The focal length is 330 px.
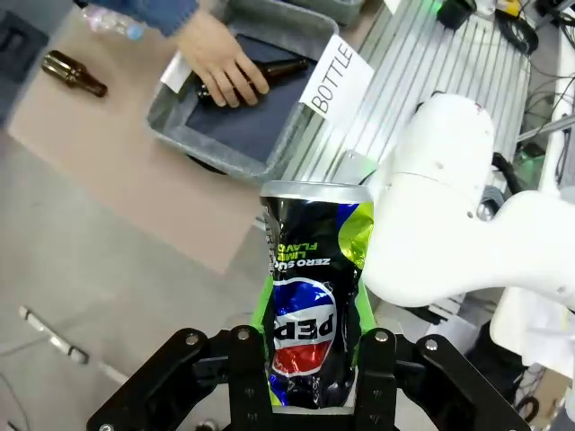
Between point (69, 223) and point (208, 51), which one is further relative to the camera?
point (69, 223)

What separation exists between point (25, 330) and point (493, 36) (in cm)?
243.4

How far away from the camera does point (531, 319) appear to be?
587mm

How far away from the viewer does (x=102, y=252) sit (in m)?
1.35

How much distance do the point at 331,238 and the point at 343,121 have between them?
0.54m

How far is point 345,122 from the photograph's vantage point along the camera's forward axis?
622 millimetres

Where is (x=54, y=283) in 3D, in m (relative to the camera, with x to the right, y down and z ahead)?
(-1.175, 0.318, 1.328)

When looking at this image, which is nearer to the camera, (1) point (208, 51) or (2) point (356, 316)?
(2) point (356, 316)

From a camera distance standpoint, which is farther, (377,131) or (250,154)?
(377,131)

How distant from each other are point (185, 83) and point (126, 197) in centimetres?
22.3

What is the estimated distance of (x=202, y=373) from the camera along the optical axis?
104 mm

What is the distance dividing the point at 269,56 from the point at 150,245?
108.0cm

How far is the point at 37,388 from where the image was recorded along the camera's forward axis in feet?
4.21

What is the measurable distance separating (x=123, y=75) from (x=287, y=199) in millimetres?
574

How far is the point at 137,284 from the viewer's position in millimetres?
1346

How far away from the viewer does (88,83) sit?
0.49m

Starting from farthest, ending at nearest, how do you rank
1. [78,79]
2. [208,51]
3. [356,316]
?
[78,79]
[208,51]
[356,316]

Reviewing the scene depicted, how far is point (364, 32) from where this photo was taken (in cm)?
57.5

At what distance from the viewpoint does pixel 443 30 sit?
28.17 inches

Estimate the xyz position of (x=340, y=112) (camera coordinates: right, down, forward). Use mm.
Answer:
(101, -203, 589)

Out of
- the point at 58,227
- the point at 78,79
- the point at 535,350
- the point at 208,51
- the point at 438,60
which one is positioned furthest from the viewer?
the point at 58,227

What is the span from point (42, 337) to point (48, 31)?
5.699 feet

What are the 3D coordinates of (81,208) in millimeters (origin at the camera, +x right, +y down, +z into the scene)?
(-989, -55, 1348)
